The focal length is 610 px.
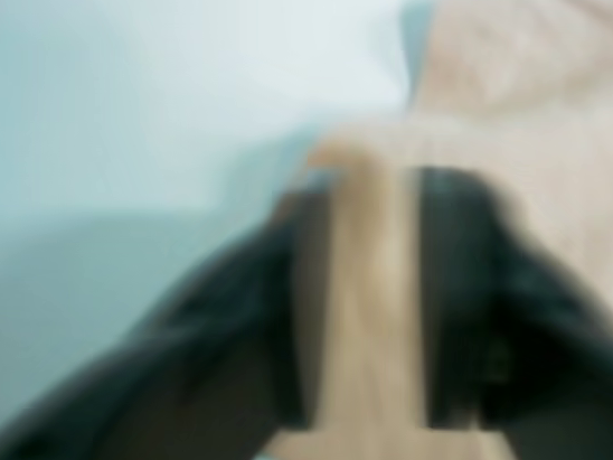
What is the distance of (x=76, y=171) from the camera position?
7.74 inches

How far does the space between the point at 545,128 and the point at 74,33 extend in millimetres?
150

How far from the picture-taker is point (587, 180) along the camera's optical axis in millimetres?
143

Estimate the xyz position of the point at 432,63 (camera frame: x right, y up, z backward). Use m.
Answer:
(0.036, 0.047, -0.169)

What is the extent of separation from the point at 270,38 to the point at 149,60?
1.53 inches

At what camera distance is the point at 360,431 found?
0.514 ft

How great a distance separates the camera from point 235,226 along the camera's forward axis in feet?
0.584

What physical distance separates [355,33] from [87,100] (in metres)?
0.086

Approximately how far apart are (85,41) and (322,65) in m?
0.078

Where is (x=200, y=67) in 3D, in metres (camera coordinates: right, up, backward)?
(-0.031, 0.049, -0.191)

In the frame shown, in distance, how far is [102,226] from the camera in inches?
7.50

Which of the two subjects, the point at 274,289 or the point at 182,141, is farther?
the point at 182,141

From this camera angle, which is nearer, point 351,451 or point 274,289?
point 274,289

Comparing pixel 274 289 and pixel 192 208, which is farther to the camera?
pixel 192 208

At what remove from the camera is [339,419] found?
159mm

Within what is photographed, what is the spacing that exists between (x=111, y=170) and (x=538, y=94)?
0.417 feet

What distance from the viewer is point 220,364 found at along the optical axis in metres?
0.075

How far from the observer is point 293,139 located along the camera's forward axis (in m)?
0.178

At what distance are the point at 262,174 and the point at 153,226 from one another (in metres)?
0.036

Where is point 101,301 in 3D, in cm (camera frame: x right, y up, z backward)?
(-5.8, -2.1, -18.6)

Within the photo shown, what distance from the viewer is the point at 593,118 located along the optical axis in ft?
0.479
